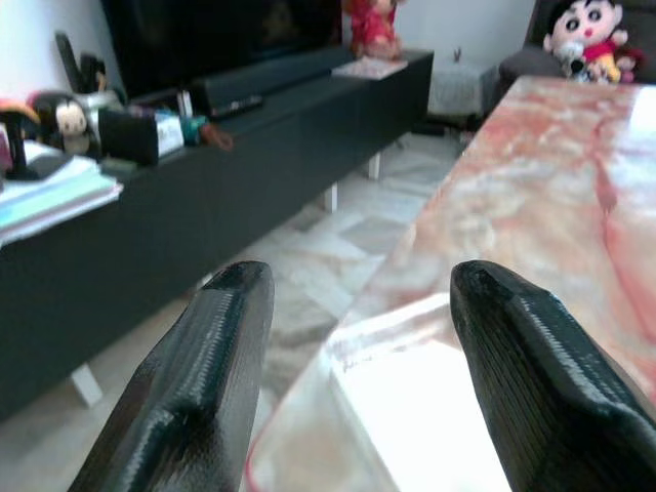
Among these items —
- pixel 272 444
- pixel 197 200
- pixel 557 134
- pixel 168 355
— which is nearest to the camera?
pixel 168 355

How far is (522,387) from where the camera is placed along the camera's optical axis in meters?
0.066

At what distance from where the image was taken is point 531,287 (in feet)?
0.252

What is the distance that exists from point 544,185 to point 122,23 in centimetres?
95.5

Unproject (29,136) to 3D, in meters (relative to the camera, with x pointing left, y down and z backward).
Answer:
(0.555, -0.193, -0.762)

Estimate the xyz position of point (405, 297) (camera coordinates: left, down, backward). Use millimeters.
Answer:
(-48, 36, -272)

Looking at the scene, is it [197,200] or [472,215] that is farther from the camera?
[197,200]

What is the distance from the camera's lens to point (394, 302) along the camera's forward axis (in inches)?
10.52

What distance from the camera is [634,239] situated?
1.069 feet

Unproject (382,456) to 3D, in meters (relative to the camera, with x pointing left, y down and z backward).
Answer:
(-0.022, 0.094, -0.182)

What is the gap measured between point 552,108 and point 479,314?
25.82 inches

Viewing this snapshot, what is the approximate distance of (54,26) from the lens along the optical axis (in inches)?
37.46

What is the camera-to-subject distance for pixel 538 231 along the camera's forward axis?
1.107ft

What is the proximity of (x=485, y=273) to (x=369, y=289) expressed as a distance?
0.641 ft

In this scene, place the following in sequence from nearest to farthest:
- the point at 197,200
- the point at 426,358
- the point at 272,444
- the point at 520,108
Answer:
1. the point at 272,444
2. the point at 426,358
3. the point at 520,108
4. the point at 197,200

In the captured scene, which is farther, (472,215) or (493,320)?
(472,215)

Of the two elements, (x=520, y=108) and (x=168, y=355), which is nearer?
(x=168, y=355)

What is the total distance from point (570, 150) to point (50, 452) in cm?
113.3

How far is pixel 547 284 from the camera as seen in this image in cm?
28.2

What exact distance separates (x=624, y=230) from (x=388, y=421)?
0.888 ft

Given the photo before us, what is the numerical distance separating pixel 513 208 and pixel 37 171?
0.744m

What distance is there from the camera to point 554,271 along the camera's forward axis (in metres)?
0.293

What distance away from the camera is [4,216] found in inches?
24.77
